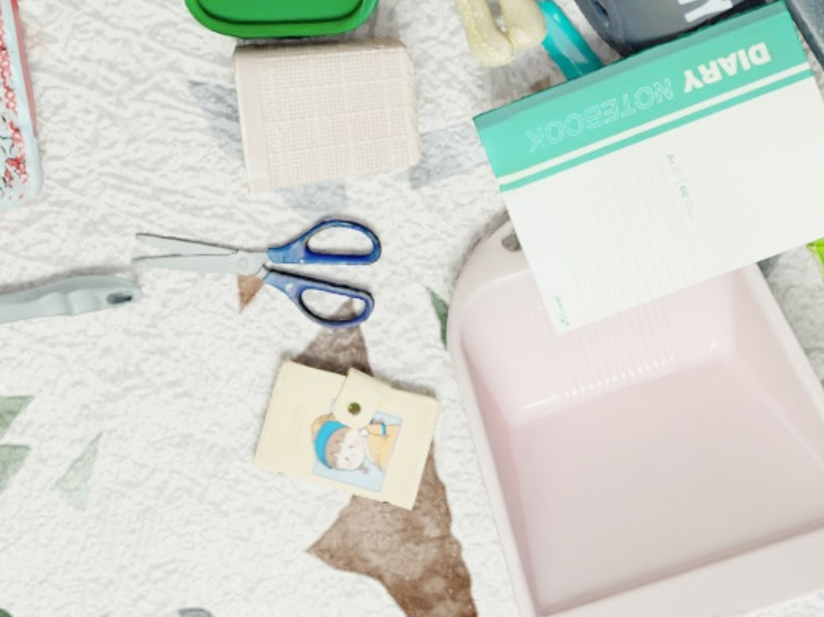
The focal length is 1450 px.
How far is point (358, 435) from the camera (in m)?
0.98
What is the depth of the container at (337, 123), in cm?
93.0
